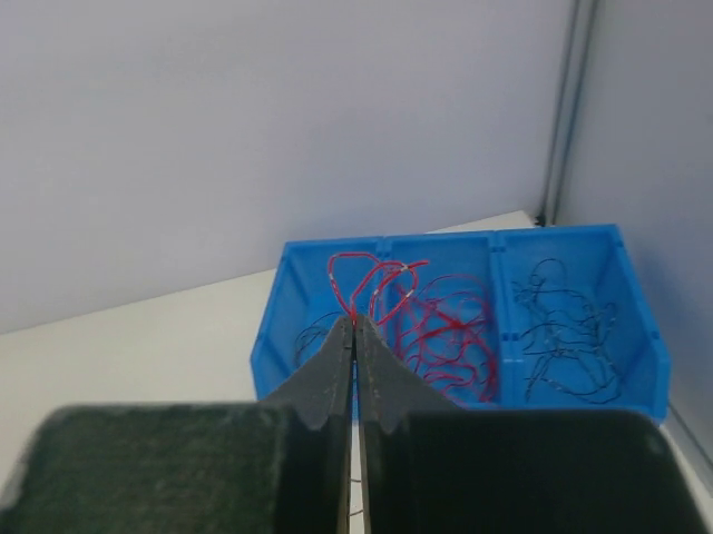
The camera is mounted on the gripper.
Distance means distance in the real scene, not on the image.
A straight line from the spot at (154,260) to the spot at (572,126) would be 69.9 centimetres long.
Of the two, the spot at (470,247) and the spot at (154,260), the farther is the spot at (154,260).
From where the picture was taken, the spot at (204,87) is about 55.2 centimetres away.
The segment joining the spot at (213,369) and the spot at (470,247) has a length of 42.1 centimetres.
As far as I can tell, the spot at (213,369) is 65.7 centimetres from the camera.
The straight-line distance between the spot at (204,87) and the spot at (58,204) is 29.4 centimetres.
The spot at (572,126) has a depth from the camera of 64.0 centimetres.
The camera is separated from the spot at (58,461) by 3.1 centimetres.
